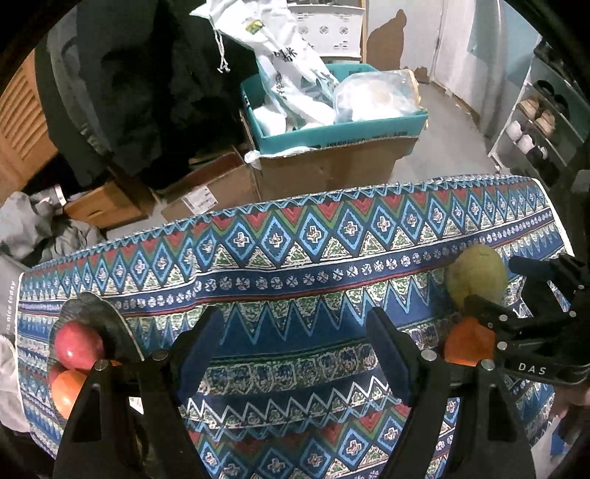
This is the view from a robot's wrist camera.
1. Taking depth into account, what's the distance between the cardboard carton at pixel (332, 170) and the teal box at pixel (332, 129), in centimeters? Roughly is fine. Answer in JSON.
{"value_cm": 10}
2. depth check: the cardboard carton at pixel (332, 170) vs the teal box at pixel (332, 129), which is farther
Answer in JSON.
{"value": "cardboard carton"}
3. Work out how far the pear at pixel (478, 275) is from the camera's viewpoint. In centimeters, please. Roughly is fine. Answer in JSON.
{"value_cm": 15}
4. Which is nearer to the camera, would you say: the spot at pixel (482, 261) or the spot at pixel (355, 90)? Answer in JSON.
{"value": "spot at pixel (482, 261)"}
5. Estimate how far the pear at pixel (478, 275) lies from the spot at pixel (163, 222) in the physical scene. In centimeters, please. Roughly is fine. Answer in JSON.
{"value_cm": 84}
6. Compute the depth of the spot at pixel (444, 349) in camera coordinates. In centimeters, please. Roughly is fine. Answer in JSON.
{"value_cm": 16}
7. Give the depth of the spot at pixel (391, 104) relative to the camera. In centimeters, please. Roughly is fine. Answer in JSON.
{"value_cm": 36}
